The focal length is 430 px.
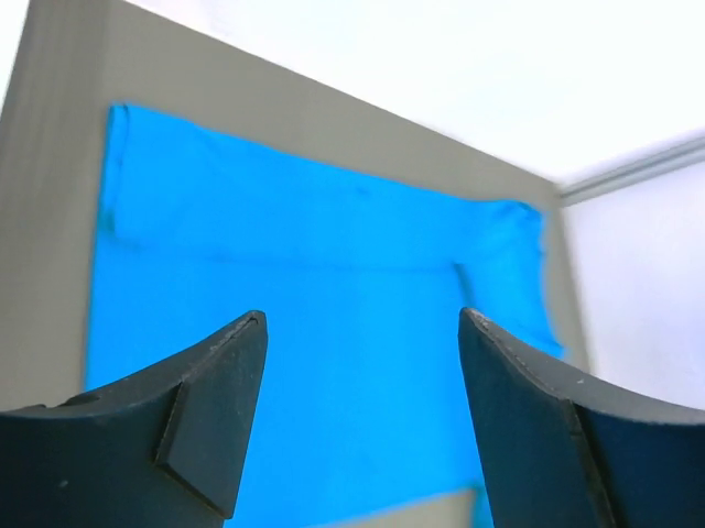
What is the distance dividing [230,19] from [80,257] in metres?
0.251

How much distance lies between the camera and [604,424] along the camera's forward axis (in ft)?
0.191

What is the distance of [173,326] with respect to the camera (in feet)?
1.078

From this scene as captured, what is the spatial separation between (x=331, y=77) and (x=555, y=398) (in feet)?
1.547

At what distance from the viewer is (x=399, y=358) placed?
17.99 inches

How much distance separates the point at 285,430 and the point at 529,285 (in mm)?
428

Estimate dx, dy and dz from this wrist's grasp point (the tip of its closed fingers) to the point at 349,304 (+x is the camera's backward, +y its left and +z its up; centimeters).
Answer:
(-28.4, 0.9, -2.0)

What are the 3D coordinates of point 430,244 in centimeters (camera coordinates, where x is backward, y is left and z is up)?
(-52.2, -8.7, 2.4)

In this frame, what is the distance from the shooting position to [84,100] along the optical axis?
0.327 metres

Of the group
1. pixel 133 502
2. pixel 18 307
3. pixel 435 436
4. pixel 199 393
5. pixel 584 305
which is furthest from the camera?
pixel 584 305

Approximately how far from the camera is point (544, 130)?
62.4 cm

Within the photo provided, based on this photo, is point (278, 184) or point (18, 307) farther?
point (278, 184)

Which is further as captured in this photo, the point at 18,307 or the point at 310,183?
the point at 310,183

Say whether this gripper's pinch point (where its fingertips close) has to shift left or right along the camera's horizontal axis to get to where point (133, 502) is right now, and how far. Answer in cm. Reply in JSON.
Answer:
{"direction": "left", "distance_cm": 3.7}

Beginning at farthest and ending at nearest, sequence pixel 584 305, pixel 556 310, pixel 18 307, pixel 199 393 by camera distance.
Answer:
pixel 584 305, pixel 556 310, pixel 18 307, pixel 199 393

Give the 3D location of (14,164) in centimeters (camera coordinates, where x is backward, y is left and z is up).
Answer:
(-29.2, 23.6, 6.9)

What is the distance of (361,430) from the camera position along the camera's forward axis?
41.0 centimetres

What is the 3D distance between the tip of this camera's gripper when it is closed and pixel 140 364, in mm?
232

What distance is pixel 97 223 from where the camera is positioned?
12.29 inches

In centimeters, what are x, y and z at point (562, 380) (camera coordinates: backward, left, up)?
(-8.5, -4.1, -2.3)

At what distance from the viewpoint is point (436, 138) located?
585 mm

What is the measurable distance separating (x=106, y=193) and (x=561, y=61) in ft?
1.563

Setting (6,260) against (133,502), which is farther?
(6,260)

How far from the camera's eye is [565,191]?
79.4 centimetres

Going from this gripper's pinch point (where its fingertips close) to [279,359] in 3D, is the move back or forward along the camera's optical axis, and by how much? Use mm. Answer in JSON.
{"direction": "forward", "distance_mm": 225}

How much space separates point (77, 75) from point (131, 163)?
0.077 m

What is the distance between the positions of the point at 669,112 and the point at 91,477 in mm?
752
